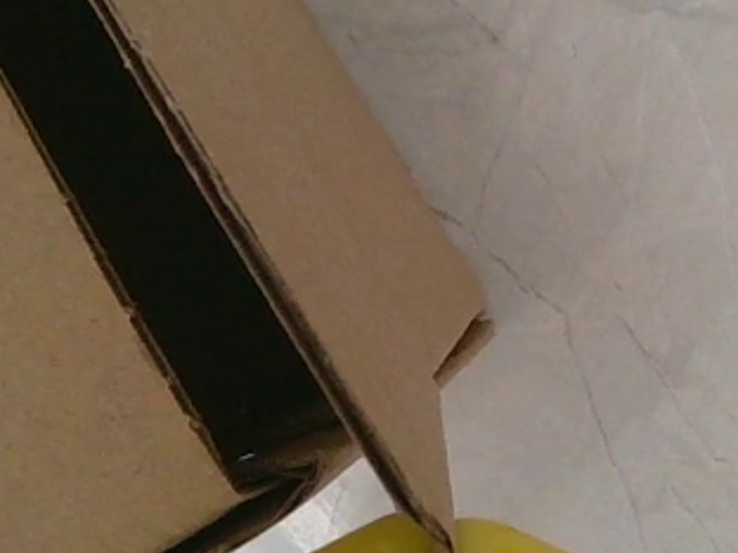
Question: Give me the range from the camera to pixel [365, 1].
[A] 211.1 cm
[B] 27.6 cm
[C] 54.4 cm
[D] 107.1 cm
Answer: B

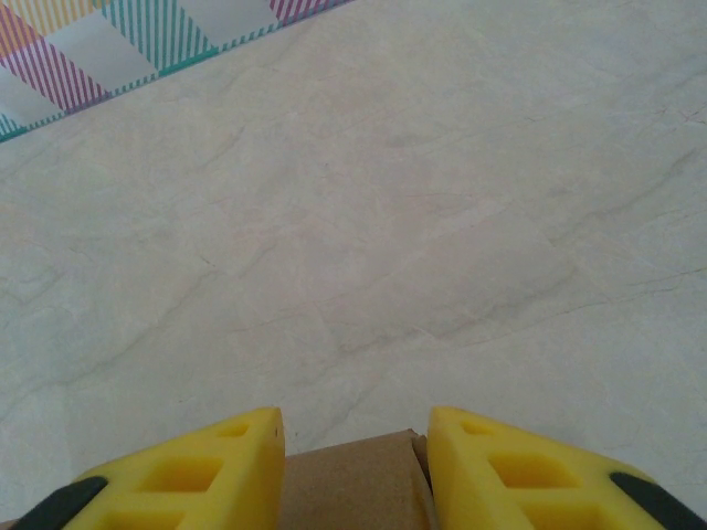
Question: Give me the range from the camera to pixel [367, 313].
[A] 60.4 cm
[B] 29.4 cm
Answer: B

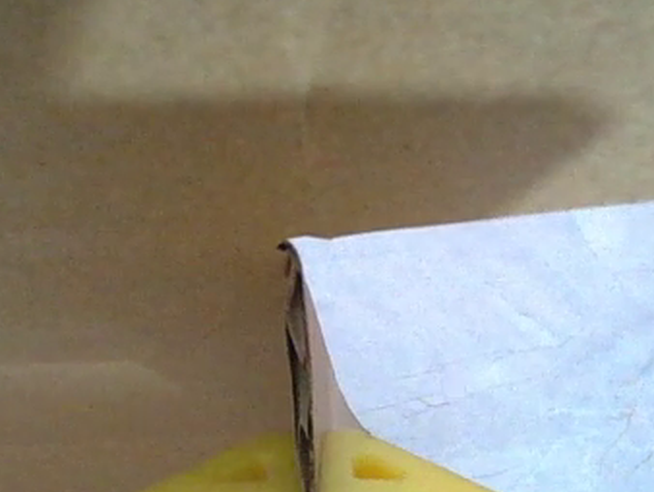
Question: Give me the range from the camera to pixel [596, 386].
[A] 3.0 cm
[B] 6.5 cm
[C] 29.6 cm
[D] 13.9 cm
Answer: C

